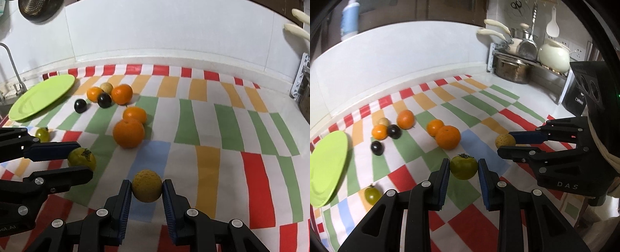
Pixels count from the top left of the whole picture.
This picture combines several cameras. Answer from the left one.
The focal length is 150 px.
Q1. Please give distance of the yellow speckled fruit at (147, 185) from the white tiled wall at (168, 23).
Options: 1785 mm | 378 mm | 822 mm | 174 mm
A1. 378 mm

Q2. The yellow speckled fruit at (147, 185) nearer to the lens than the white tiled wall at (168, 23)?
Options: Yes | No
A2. Yes

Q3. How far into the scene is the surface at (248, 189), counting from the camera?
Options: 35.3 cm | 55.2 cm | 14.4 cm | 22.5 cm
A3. 14.4 cm

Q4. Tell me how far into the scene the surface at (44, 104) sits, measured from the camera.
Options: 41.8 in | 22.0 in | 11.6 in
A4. 11.6 in

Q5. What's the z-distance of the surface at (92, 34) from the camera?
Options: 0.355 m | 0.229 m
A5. 0.355 m

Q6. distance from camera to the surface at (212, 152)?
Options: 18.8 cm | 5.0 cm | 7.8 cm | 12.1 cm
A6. 18.8 cm

